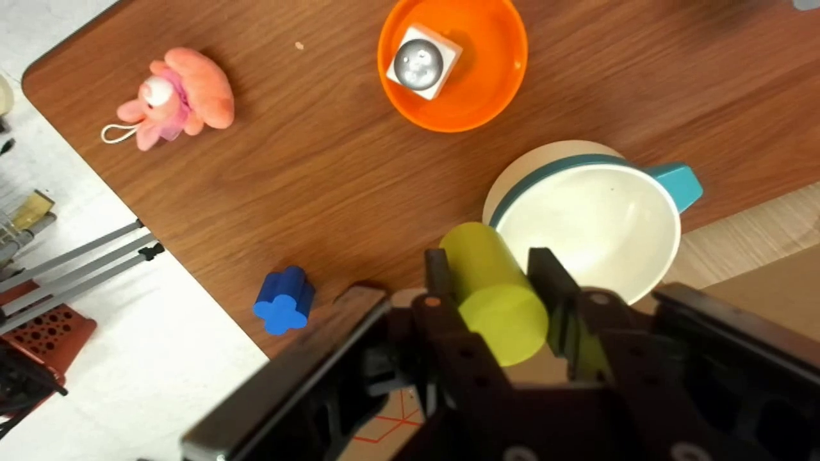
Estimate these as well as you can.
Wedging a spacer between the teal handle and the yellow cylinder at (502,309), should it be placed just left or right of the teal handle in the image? left
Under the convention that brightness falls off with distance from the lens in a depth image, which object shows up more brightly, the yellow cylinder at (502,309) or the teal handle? the yellow cylinder
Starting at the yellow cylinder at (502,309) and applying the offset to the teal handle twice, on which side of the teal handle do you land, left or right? right
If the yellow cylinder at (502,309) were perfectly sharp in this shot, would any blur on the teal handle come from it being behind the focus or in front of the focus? behind the focus
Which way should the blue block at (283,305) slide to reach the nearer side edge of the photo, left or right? left
